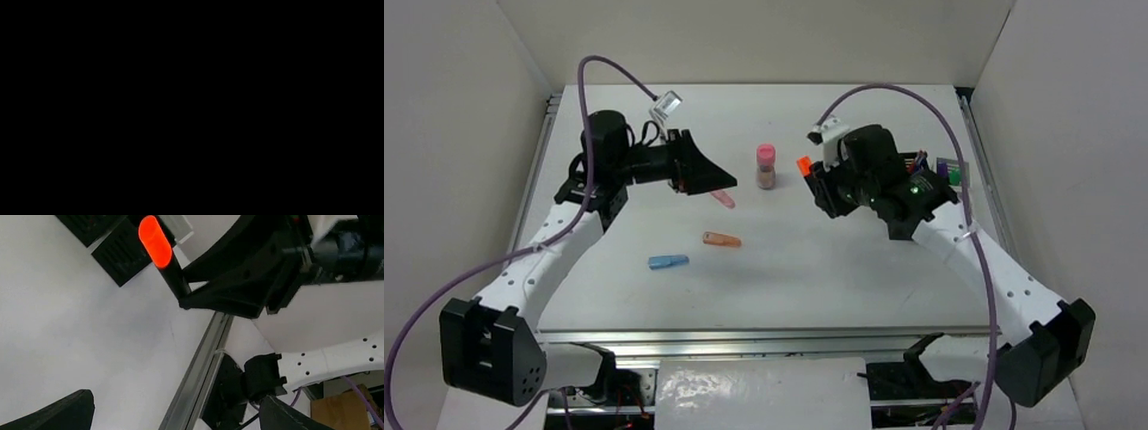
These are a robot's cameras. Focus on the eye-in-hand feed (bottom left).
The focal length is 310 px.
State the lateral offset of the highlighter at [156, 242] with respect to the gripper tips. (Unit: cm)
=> 1.9 to the left
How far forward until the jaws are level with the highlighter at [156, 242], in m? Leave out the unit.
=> 0.143
